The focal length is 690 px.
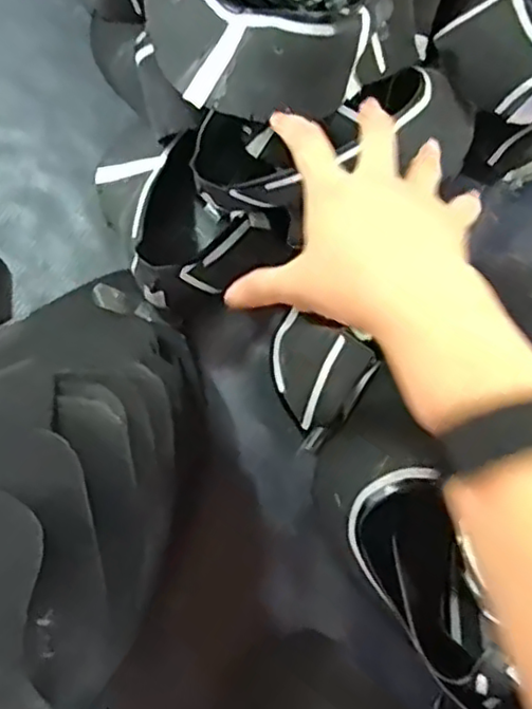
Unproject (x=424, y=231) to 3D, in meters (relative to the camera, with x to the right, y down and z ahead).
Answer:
(0.069, -0.054, 0.299)

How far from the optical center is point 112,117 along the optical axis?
21.60 inches

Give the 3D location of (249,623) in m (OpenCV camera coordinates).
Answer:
(-0.010, 0.161, 0.418)

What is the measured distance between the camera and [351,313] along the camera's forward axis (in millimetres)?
296

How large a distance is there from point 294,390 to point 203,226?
0.502ft

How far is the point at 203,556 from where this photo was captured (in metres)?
0.429

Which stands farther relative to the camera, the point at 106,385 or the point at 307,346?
the point at 307,346

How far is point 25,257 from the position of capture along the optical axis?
0.514 m

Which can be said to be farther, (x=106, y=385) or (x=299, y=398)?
(x=299, y=398)

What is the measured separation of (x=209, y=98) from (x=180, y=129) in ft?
0.128

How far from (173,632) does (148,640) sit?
15 mm

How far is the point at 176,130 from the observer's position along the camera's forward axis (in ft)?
1.554

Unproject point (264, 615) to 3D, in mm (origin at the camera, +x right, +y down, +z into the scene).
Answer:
(-1, 156, 419)

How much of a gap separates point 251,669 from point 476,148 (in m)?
0.404

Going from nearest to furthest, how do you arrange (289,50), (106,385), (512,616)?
1. (512,616)
2. (106,385)
3. (289,50)

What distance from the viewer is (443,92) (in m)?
0.441

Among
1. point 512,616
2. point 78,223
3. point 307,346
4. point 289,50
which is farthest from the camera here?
point 78,223

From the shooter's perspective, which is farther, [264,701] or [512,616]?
[264,701]

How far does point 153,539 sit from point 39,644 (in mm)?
72

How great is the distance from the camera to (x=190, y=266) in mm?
444

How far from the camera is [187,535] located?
430 millimetres

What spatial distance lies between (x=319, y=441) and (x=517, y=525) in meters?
0.202

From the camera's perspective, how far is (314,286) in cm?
31.4
